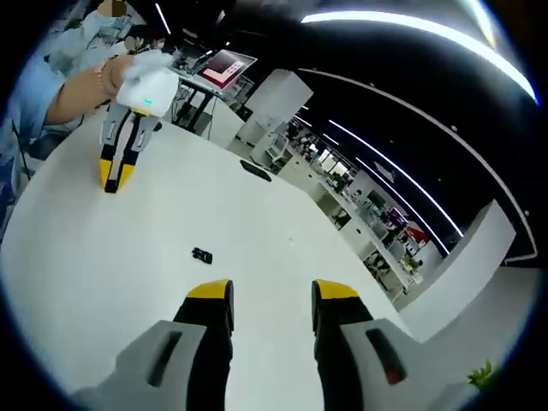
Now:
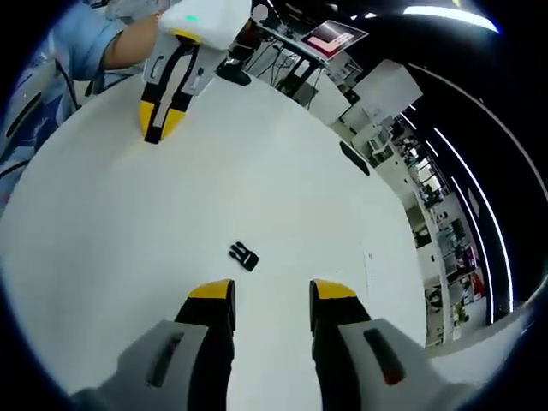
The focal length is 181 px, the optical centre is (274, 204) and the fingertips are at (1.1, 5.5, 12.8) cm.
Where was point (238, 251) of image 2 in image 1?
[198, 253]
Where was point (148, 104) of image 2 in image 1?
[106, 161]
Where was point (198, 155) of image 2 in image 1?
[147, 196]
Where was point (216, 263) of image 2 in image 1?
[183, 265]
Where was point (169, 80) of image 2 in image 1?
[118, 140]
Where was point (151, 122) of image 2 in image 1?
[108, 176]
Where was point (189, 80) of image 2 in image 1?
[136, 140]
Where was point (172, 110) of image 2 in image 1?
[125, 165]
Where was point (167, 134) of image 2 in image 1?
[123, 184]
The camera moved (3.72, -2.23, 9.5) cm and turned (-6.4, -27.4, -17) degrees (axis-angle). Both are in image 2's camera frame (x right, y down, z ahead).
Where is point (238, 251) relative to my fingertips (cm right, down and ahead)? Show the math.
Match in image 1: (198, 253)
Lens distortion: too large to triangulate
Estimated depth ≈ 17.8 cm
Right of the camera ≈ -3.6 cm
Down from the camera ≈ 4.8 cm
From the fingertips = (right, down, depth) - fingertips = (-3.6, 4.8, 17.8) - (1.1, 5.5, 12.8) = (-4.7, -0.7, 5.0) cm
Between the fingers? no
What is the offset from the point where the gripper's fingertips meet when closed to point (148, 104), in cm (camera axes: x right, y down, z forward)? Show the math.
Match in image 1: (106, 161)
Lens distortion: too large to triangulate
Estimated depth ≈ 14.2 cm
Right of the camera ≈ -14.0 cm
Down from the camera ≈ -11.2 cm
From the fingertips = (right, down, depth) - fingertips = (-14.0, -11.2, 14.2) - (1.1, 5.5, 12.8) = (-15.1, -16.7, 1.4) cm
Between the fingers? no
